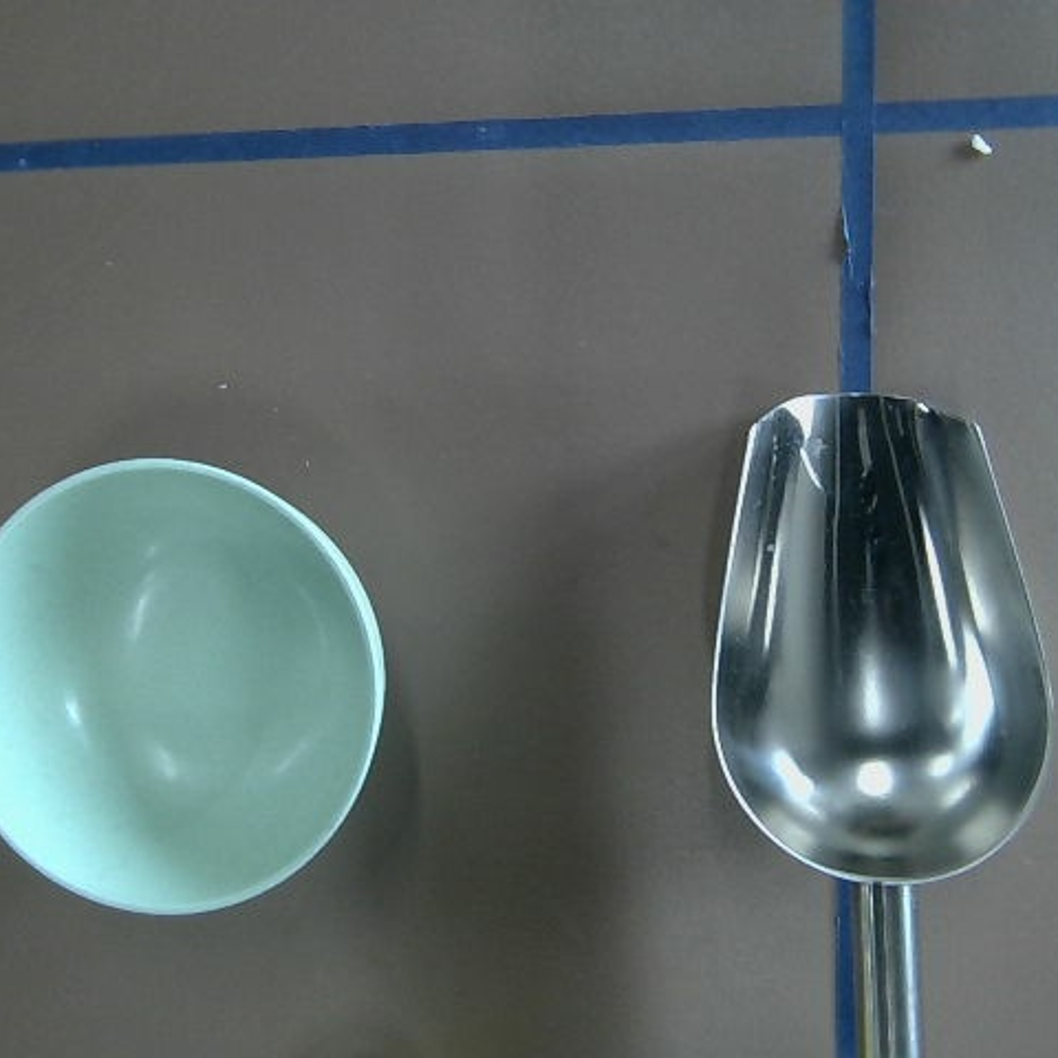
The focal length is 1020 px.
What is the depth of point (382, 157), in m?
0.346
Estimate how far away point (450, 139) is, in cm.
34.4
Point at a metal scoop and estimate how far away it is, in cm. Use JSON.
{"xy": [880, 660], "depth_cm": 31.2}
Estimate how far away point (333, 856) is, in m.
0.359
